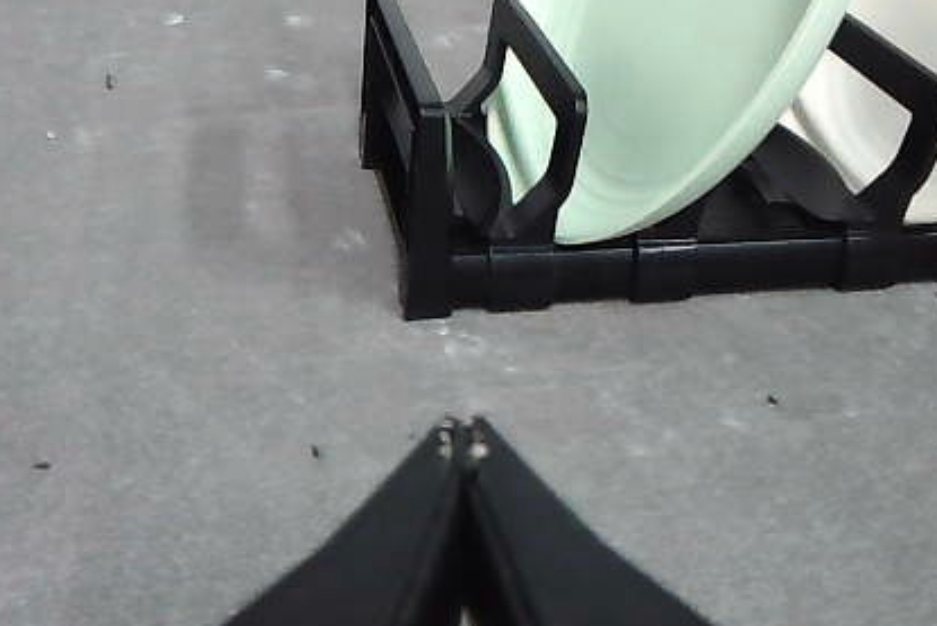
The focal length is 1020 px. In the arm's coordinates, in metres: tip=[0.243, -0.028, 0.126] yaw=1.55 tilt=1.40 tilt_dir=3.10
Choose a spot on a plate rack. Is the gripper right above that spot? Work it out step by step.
Plate rack: pixel (421, 213)
Spot straight below the gripper: below the picture
Offset right in the picture ≈ -0.008 m
Offset up in the picture ≈ 0.203 m
Picture right, in the arm's axes = (cos(yaw), sin(yaw)) = (cos(1.55), sin(1.55)) = (0.021, 1.000)
Picture up, in the arm's axes = (-sin(yaw), cos(yaw)) = (-1.000, 0.021)
Move = offset right × picture right + offset up × picture up = -0.008 × (0.021, 1.000) + 0.203 × (-1.000, 0.021) = (-0.203, -0.004) m
New position = tip + move = (0.243, -0.028) + (-0.203, -0.004) = (0.040, -0.032) m
Length of the move = √((-0.203)² + (-0.004)²) = 0.203 m
Lined up (within 0.02 m)? 0.203 ≥ 0.02, so no
